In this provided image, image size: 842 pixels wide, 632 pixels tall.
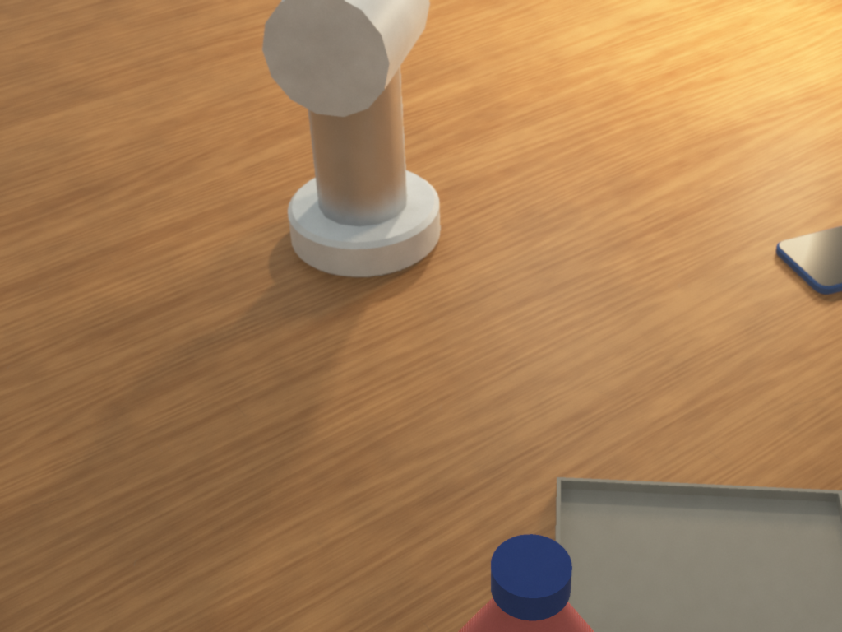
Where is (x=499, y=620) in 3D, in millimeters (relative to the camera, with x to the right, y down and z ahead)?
(30, 115, 438)

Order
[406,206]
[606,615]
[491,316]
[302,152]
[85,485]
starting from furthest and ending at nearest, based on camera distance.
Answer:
[302,152] → [406,206] → [491,316] → [85,485] → [606,615]

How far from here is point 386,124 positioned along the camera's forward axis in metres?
0.896

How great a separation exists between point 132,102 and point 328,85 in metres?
0.426

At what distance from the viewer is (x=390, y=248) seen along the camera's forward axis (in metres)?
0.929

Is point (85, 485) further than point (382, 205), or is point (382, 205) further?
point (382, 205)

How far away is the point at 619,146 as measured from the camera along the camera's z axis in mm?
1095

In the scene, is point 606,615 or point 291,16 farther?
point 291,16

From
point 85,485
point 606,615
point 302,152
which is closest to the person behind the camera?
point 606,615

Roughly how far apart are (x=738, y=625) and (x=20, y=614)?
422 mm

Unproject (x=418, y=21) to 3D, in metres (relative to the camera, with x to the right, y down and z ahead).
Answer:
(-0.002, -0.224, 0.882)

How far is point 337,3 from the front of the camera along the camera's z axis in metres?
0.806

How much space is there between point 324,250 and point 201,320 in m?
0.113

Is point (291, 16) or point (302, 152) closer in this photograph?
point (291, 16)

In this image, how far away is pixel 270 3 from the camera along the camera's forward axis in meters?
1.389

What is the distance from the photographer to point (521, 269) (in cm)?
94.6

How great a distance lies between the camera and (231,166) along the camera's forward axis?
1.093 m

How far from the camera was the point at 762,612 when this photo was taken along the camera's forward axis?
2.194ft

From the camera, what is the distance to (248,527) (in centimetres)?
73.9

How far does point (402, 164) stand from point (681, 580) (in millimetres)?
409

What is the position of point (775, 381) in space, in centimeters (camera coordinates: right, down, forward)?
(25.4, 4.7, 82.8)

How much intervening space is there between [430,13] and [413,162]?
33.6cm

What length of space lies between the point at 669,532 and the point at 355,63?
0.391m
